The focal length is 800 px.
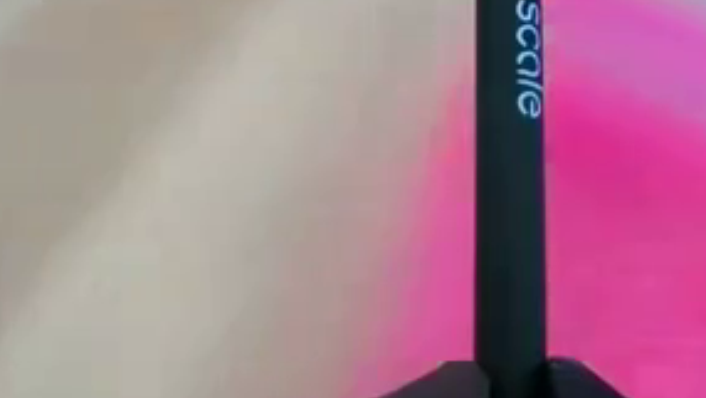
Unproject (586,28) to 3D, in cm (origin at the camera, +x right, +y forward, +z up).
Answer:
(6.9, 23.7, 5.0)

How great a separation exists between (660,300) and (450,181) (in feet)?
0.219

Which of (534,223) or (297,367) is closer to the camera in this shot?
(534,223)

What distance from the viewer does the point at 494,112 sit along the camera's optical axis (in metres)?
0.108

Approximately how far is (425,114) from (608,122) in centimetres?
5.6

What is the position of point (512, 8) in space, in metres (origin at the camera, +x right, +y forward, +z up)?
(0.022, 0.113, 0.026)

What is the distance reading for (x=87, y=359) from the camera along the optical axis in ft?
0.594

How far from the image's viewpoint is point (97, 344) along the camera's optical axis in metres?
0.183

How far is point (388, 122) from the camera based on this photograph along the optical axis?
0.739ft

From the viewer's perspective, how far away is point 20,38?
0.693 feet

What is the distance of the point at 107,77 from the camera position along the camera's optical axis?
212 mm

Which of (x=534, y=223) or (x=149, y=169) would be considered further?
(x=149, y=169)

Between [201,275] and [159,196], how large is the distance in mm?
23

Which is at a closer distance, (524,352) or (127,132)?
(524,352)

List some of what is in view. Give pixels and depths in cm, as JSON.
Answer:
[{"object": "thin black pen", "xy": [509, 179], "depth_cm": 10.5}]

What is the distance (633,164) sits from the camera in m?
0.232

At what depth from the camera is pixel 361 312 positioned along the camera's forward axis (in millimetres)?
199

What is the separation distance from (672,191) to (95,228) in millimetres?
160
